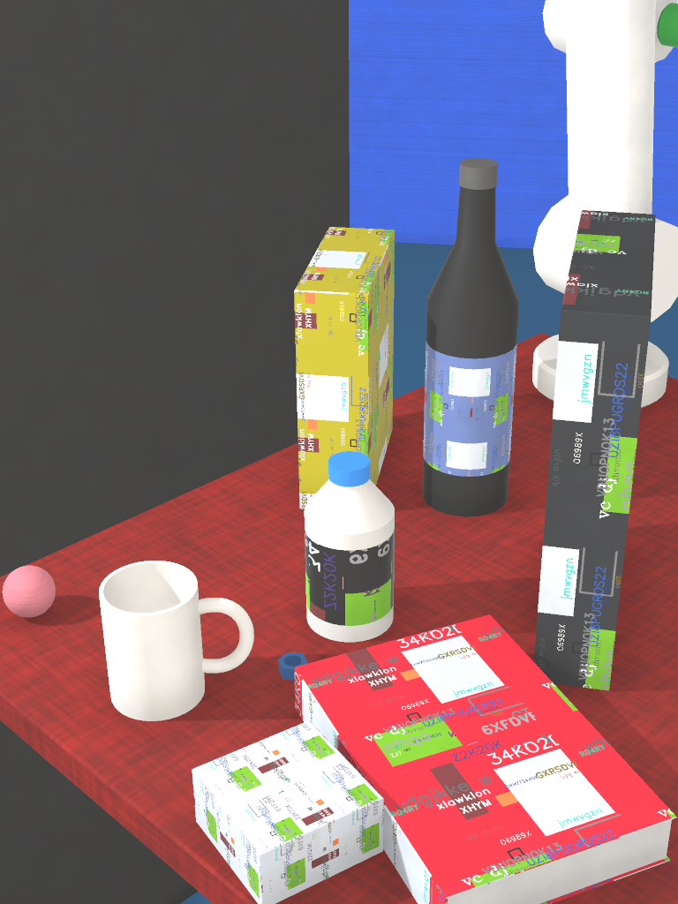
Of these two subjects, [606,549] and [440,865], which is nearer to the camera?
[440,865]

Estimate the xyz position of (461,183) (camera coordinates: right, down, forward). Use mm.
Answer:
(96, -212, 1028)

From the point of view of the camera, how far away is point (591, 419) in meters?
0.827

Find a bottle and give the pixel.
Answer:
[470,360]

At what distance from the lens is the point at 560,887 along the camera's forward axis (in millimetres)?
752

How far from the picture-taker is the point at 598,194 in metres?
1.230

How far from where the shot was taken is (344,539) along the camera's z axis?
36.74 inches

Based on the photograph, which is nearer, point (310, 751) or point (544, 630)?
point (310, 751)

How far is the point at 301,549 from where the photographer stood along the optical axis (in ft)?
3.575

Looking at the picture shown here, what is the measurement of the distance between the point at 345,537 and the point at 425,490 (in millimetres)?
234

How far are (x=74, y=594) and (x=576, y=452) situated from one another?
42.6cm

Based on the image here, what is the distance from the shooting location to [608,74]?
1.168 meters

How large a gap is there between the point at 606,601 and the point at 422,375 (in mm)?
2649

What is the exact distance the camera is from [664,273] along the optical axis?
1267 millimetres

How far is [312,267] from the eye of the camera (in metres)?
1.098

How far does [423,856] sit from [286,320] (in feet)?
3.303

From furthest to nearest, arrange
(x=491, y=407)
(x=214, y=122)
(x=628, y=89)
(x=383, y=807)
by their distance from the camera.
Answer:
1. (x=214, y=122)
2. (x=628, y=89)
3. (x=491, y=407)
4. (x=383, y=807)

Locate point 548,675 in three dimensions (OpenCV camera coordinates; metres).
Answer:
(0.149, 0.159, 0.927)
